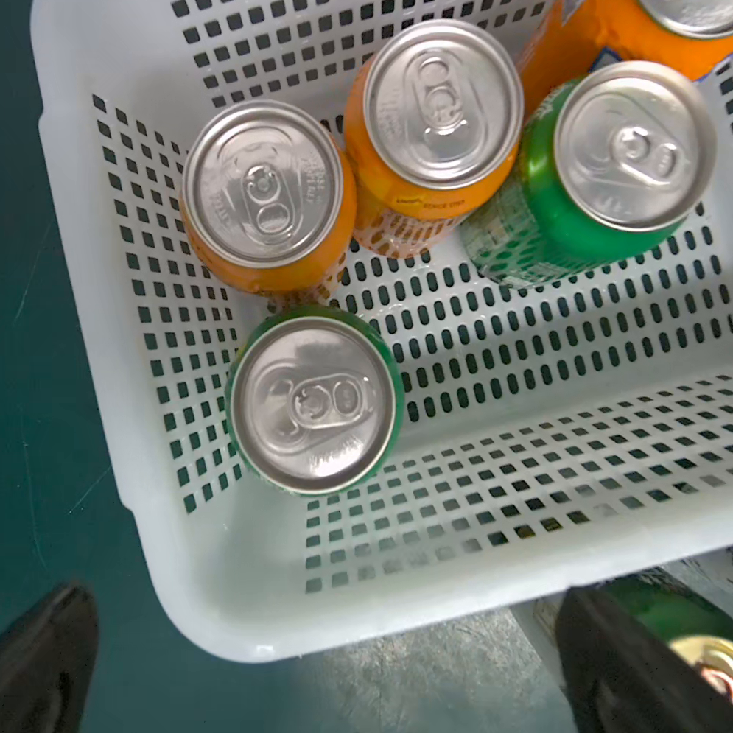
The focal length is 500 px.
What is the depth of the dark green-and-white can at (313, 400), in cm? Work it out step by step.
Actual span: about 5.7 cm
Endpoints: (231, 429), (397, 371)
Apparent span = sqrt((397 - 231)^2 + (429 - 371)^2) = 176 px
Depth = focal length * actual span / apparent span = 500 * 5.7 / 176 = 16.2 cm
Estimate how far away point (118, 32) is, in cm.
20.7
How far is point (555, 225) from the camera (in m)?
0.177
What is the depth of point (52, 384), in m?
0.288
